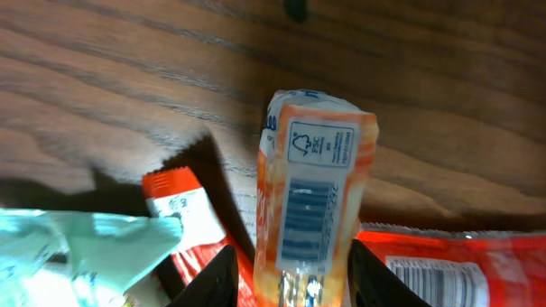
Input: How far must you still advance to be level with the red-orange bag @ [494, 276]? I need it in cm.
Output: 2.4 centimetres from the fingertips.
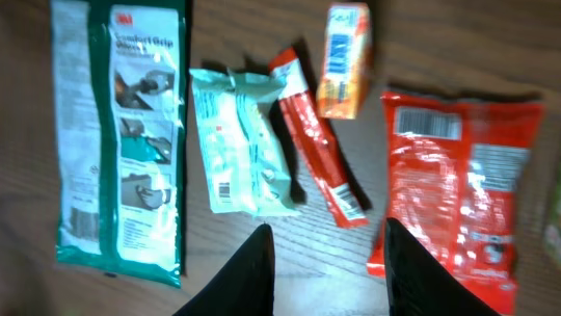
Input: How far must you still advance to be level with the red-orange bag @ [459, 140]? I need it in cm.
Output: 13.5 centimetres from the fingertips.
